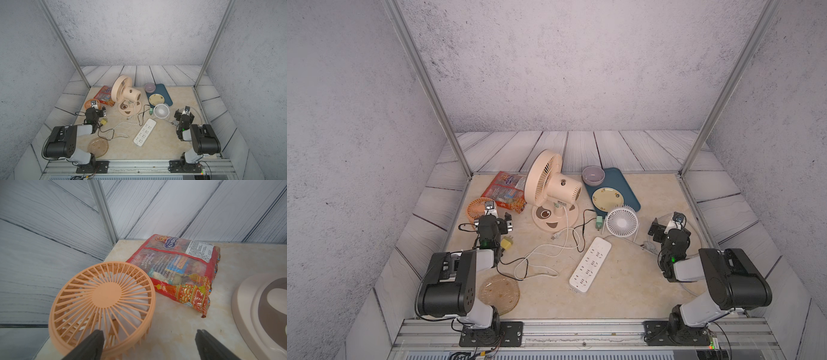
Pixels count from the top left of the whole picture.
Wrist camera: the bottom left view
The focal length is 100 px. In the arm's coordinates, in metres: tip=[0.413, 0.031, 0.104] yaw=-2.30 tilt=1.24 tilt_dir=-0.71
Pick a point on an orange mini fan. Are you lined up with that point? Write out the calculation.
Orange mini fan: at (107, 293)
Where the gripper would land if lowered straight down: (145, 334)
Gap right in the picture ≈ -0.055 m
Gap up in the picture ≈ 0.050 m
Picture right, in the arm's axes = (cos(yaw), sin(yaw)) = (cos(-2.30), sin(-2.30)) = (-0.666, -0.746)
Picture up, in the arm's axes = (-sin(yaw), cos(yaw)) = (0.746, -0.666)
Move = gap right × picture right + gap up × picture up = -0.055 × (-0.666, -0.746) + 0.050 × (0.746, -0.666) = (0.074, 0.008) m
Goal = tip + move = (0.413, 0.031) + (0.074, 0.008) = (0.487, 0.039) m
Distance to move = √(0.074² + 0.008²) = 0.074 m
Lined up (within 0.02 m)? 0.074 ≥ 0.02, so no
